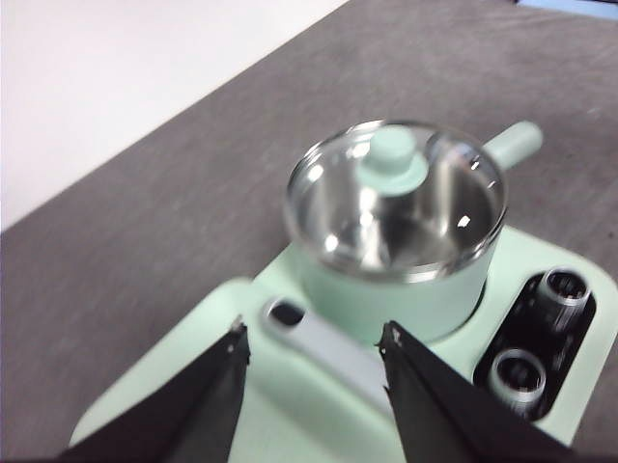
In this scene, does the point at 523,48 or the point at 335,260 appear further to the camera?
the point at 523,48

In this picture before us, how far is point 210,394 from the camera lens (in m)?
0.090

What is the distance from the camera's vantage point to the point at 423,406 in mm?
87

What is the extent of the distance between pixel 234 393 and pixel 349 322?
0.735 feet

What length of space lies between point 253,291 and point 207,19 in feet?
1.684

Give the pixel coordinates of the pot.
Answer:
[396, 250]

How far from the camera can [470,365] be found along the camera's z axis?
31.8 cm

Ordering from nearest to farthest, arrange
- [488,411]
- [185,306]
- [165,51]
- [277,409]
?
[488,411] → [277,409] → [185,306] → [165,51]

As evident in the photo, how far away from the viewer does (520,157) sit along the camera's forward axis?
38.6 cm

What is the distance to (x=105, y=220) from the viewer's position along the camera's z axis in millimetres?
559

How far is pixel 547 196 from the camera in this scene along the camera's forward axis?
0.490 m

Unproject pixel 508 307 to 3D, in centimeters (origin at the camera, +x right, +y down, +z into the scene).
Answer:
(15.1, 5.9, 34.6)

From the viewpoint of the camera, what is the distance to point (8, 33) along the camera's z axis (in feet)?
1.591

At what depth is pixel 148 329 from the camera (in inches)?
17.25

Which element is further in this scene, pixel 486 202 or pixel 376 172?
pixel 486 202

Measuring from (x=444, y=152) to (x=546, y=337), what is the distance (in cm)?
15.6

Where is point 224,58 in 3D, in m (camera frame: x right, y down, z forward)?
(-0.153, -0.290, 0.733)

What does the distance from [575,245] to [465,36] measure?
471 millimetres
